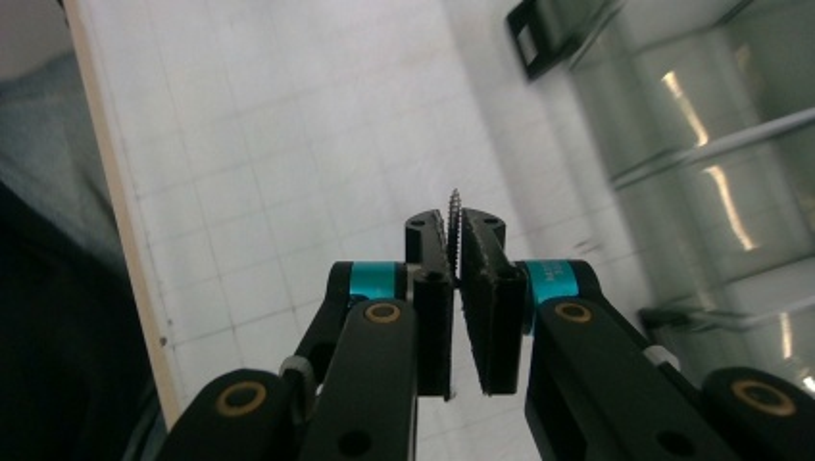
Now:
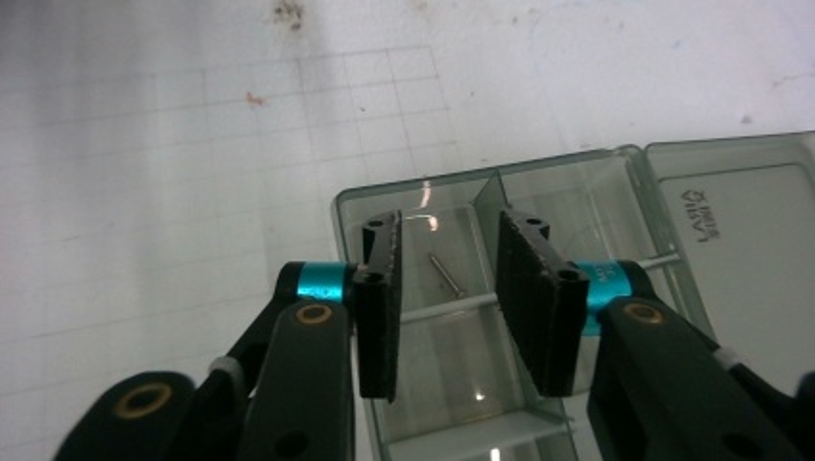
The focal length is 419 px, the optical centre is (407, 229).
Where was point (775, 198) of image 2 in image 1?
out of view
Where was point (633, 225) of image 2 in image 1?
out of view
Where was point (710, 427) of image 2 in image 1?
on the gripper
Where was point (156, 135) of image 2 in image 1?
out of view
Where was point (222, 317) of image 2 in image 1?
[410, 77]
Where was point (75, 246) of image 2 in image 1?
[241, 25]
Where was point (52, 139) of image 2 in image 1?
out of view
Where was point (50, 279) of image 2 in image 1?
[226, 60]
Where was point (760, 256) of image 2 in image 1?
out of view
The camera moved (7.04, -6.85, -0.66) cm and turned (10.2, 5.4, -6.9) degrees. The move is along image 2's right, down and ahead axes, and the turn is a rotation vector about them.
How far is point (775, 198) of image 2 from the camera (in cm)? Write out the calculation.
Same point in image 1: out of view, so can't triangulate
Depth ≈ 21.7 cm
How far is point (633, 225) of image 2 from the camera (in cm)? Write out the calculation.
Same point in image 1: out of view, so can't triangulate
Depth ≈ 20.8 cm
